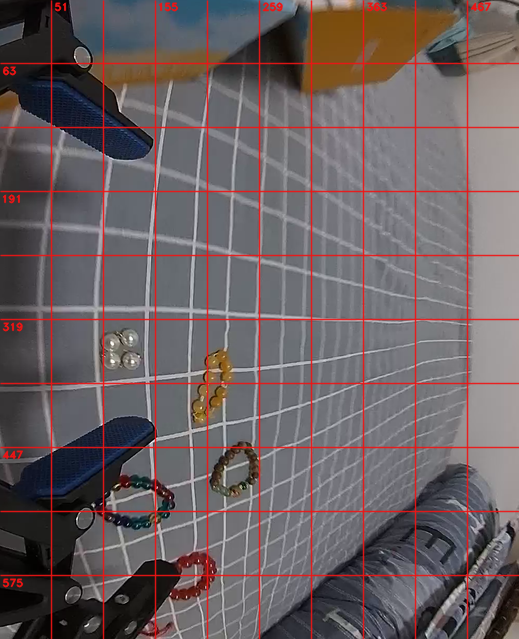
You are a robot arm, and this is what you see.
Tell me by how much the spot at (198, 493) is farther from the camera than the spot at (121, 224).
2.7 in
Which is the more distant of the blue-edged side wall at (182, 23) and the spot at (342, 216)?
the spot at (342, 216)
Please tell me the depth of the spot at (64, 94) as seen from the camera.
2.1 in
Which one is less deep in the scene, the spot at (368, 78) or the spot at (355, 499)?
the spot at (368, 78)
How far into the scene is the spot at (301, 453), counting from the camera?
14.8 in
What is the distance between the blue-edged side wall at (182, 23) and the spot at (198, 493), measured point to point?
13.8 in
